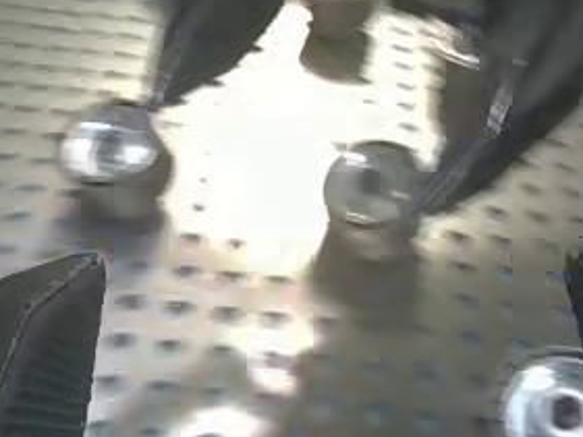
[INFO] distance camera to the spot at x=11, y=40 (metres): 0.354
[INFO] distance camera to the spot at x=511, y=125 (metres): 0.153
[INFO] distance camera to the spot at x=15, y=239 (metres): 0.269
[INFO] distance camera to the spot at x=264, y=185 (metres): 0.297
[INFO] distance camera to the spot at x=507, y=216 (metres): 0.297
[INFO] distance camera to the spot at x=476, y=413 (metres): 0.233
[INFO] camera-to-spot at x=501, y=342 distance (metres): 0.252
